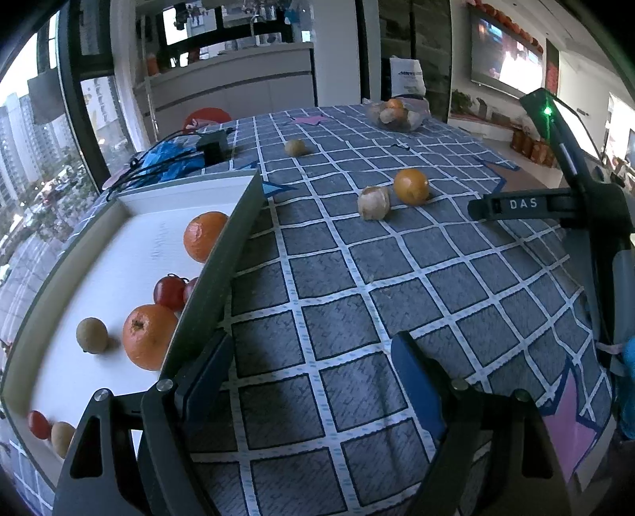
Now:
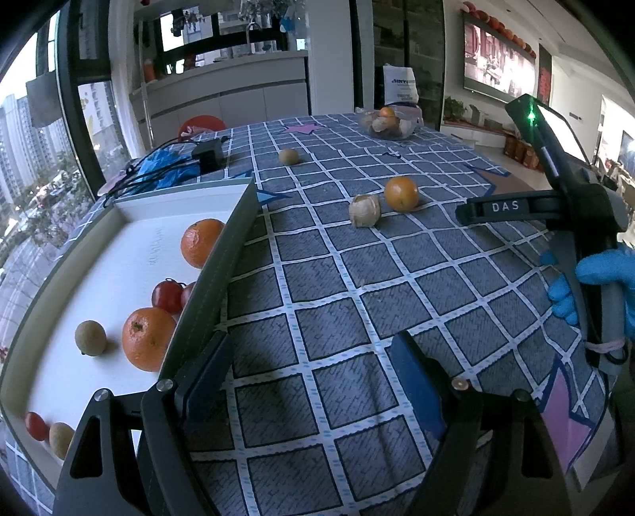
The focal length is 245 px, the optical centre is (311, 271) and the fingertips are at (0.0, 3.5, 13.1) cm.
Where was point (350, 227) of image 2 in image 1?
[359, 220]
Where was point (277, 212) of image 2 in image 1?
[283, 204]
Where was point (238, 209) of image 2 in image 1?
[242, 202]
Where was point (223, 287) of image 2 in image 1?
[227, 282]
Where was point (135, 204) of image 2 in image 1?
[138, 198]
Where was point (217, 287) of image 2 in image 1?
[220, 283]
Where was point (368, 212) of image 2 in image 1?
[378, 205]
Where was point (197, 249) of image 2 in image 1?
[200, 243]
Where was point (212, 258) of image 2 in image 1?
[215, 254]
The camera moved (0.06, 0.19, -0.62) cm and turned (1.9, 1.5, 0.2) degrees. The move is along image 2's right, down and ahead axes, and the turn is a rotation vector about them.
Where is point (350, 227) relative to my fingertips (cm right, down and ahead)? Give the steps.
Same point in image 1: (359, 220)
Lens distortion: small
Without the rotation = (359, 220) rotated by (-1.9, -1.5, -0.2) degrees = (352, 228)
Parallax in x = 352 - 350 = 2 px, too small to triangulate
Depth ≈ 20.5 cm
Right of the camera = (x - centre x) × depth / focal length = (350 - 311) × 20.5 / 245 = 3.3 cm
Down from the camera = (y - centre y) × depth / focal length = (227 - 271) × 20.5 / 245 = -3.7 cm
From the fingertips = (right, down, depth) - fingertips = (3.3, -3.7, 20.5) - (0.0, 3.5, 13.1) = (3.3, -7.2, 7.4) cm
Is that point where the fingertips would close? no
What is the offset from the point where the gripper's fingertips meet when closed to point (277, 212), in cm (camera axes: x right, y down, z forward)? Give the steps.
Same point in image 1: (283, 204)
Lens distortion: small
Without the rotation = (283, 204) rotated by (-1.9, -1.5, -0.2) degrees = (277, 213)
Parallax in y = 213 - 212 = 1 px, too small to triangulate
Depth ≈ 23.0 cm
Right of the camera ≈ -3.3 cm
Down from the camera ≈ -5.7 cm
From the fingertips = (right, down, depth) - fingertips = (-3.3, -5.7, 23.0) - (0.0, 3.5, 13.1) = (-3.3, -9.2, 9.9) cm
Is that point where the fingertips would close? no
